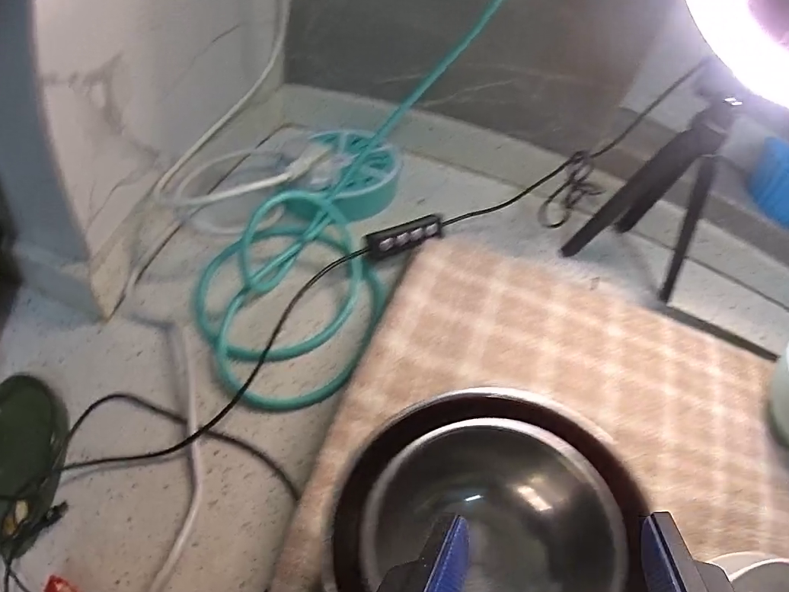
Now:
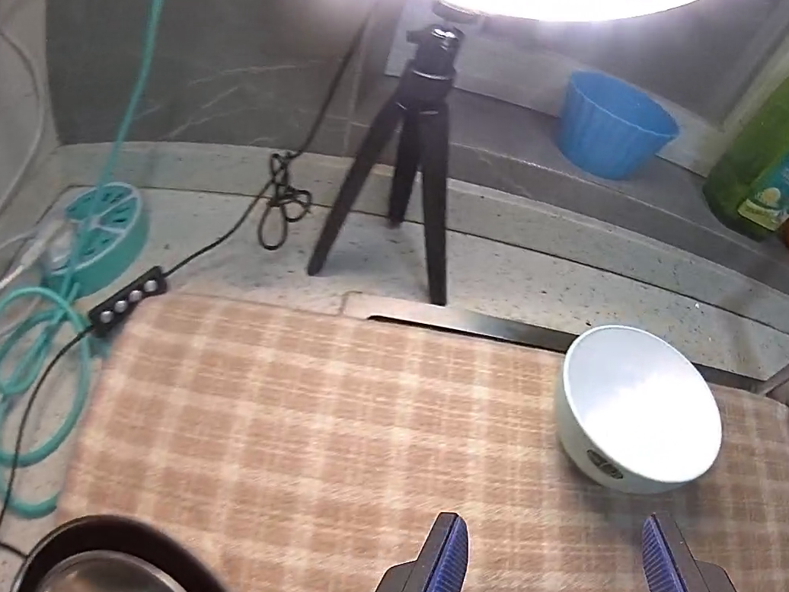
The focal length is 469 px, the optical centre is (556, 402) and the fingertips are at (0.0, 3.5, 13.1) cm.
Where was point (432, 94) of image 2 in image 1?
[714, 142]
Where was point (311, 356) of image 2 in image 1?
[595, 318]
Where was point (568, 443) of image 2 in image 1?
[782, 414]
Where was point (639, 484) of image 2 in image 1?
out of view
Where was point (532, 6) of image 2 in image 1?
out of view
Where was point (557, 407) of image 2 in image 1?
[770, 390]
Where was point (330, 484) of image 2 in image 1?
[623, 416]
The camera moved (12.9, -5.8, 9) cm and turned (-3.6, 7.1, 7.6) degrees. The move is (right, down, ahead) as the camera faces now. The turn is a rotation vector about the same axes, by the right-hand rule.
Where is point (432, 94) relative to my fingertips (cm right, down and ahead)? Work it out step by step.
In image 1: (714, 142)
Lens distortion: too large to triangulate
Depth ≈ 22.0 cm
Right of the camera ≈ -7.2 cm
Down from the camera ≈ -17.7 cm
Offset = (right, down, depth) − fingertips = (-7.2, -17.7, 22.0) − (0.0, 3.5, 13.1) = (-7.2, -21.2, 8.9) cm
If I closed now, would that point be between the fingertips? no
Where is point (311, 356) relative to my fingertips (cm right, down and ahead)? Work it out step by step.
In image 1: (595, 318)
Lens distortion: too large to triangulate
Depth ≈ 26.3 cm
Right of the camera ≈ -15.3 cm
Down from the camera ≈ -2.9 cm
Offset = (right, down, depth) − fingertips = (-15.3, -2.9, 26.3) − (0.0, 3.5, 13.1) = (-15.3, -6.4, 13.2) cm
If I closed now, would that point be between the fingertips? no
